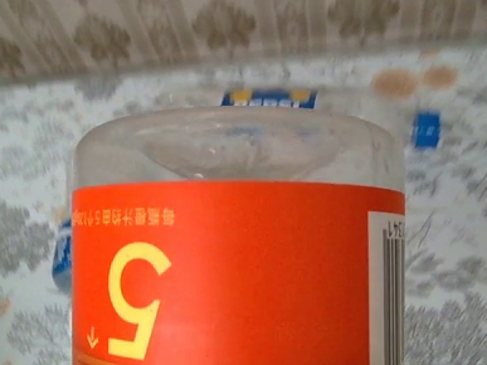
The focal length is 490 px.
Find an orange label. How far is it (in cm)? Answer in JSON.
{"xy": [239, 305], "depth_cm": 6.4}
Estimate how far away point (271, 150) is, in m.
0.069
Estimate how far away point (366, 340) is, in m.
0.069
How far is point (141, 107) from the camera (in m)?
0.512
